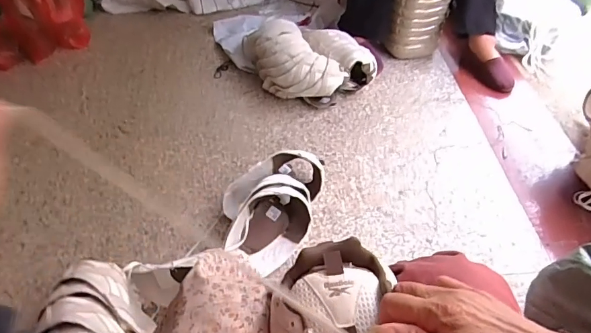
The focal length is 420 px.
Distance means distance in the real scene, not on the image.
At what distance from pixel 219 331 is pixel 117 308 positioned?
1.460ft

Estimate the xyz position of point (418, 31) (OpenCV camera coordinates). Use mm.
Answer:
(389, -427, 1342)

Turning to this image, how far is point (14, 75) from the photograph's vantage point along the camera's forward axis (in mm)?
1376

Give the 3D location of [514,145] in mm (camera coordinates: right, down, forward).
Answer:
(586, -57, 1135)

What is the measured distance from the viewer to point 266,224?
3.052ft

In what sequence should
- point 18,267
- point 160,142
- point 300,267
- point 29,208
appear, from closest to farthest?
point 300,267, point 18,267, point 29,208, point 160,142

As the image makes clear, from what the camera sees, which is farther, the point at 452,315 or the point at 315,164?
the point at 315,164

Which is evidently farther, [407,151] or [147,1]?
[147,1]

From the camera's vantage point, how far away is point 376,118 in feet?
3.99

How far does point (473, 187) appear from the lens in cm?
103.5

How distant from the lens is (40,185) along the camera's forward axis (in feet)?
3.47

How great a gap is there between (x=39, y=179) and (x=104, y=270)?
17.05 inches

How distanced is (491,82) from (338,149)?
56.3 centimetres

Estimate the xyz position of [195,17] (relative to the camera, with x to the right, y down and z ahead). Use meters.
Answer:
(-0.380, -0.570, 1.620)

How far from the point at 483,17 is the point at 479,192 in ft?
2.01

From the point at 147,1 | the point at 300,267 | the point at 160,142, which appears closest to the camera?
the point at 300,267

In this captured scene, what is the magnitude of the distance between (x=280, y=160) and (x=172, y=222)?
0.29 m

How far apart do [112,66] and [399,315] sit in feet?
4.55

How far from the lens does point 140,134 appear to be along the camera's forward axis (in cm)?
119.2

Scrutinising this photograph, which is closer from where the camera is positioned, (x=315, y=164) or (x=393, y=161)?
(x=315, y=164)

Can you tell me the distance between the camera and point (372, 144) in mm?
1144

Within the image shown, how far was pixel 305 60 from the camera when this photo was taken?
1.17 metres

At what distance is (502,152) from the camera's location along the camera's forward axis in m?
1.12
